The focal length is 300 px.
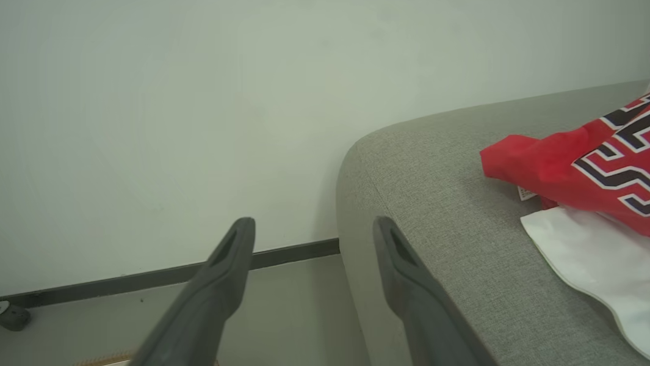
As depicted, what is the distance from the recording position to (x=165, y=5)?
42.8 cm

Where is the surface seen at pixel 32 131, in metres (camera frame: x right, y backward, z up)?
(-0.494, -0.484, 0.089)

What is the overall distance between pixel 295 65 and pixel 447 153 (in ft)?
0.916

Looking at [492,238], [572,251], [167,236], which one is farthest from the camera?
[167,236]

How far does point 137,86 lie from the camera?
1.554ft

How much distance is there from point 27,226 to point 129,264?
20.4cm

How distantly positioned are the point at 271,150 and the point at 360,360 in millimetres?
405

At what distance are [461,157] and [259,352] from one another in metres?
0.470

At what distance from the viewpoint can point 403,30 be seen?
0.472m

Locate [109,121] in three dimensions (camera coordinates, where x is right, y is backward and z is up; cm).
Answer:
(-35.9, -49.4, 10.2)

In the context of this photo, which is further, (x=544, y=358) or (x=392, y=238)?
(x=544, y=358)

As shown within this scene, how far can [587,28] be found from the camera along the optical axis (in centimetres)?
48.7

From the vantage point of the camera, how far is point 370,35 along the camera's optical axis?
0.471 metres

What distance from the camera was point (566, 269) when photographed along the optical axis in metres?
0.180

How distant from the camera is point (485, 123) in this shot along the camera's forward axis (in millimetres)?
386

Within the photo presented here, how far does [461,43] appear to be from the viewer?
48.8 centimetres

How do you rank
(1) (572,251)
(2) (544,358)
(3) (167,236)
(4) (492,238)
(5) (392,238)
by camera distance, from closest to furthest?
(5) (392,238)
(2) (544,358)
(1) (572,251)
(4) (492,238)
(3) (167,236)

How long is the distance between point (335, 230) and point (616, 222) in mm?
508

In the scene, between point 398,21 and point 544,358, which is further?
point 398,21

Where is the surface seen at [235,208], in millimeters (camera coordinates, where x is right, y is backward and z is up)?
(-183, -601, -52)

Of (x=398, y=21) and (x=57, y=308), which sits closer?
(x=398, y=21)

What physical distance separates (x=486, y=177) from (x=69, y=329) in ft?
2.798

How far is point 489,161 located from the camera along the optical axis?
25.0 centimetres
